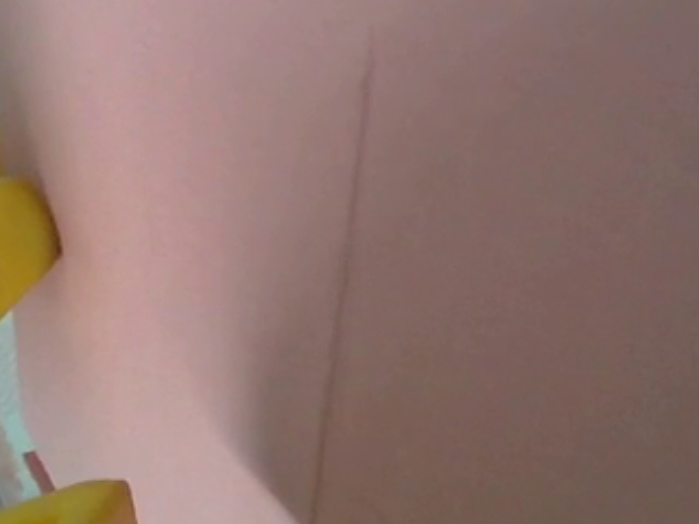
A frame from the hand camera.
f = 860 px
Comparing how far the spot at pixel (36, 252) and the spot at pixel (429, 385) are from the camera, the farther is the spot at pixel (36, 252).
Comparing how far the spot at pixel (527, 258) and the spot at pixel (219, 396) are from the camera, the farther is the spot at pixel (219, 396).
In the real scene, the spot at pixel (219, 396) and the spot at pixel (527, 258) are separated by 57mm, point to point.
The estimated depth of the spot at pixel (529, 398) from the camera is 63mm.
